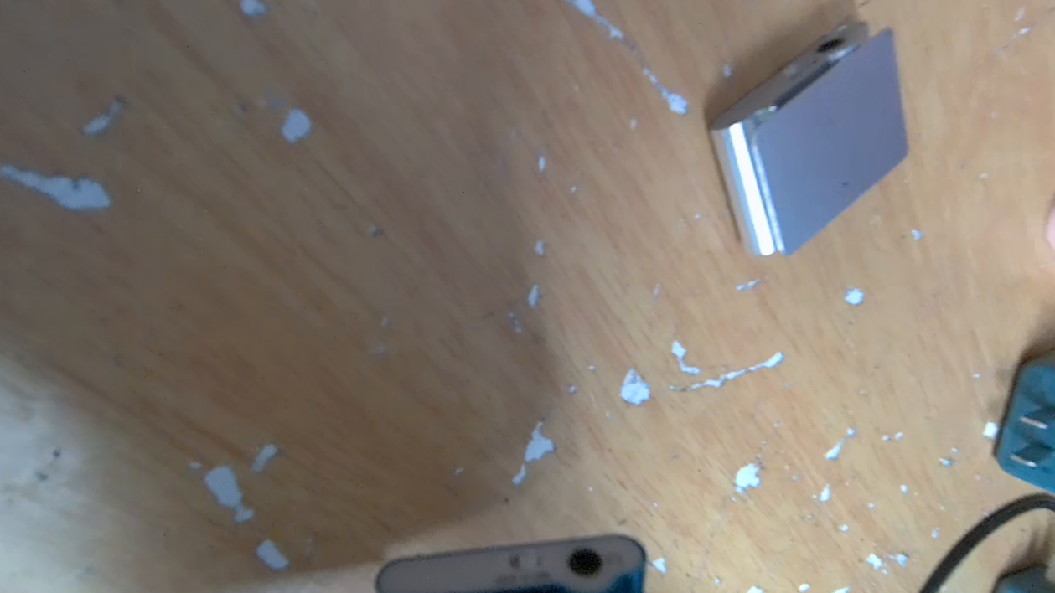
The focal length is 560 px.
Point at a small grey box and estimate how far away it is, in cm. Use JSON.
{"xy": [811, 138], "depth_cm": 11.2}
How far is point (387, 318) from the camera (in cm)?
9.9
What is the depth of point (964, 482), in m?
0.202
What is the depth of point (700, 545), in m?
0.152
